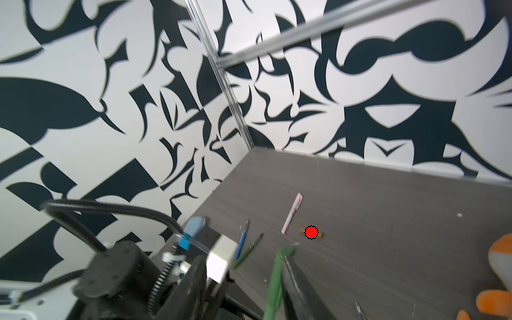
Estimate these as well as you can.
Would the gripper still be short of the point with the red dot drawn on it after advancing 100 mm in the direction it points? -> yes
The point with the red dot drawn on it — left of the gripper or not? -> no
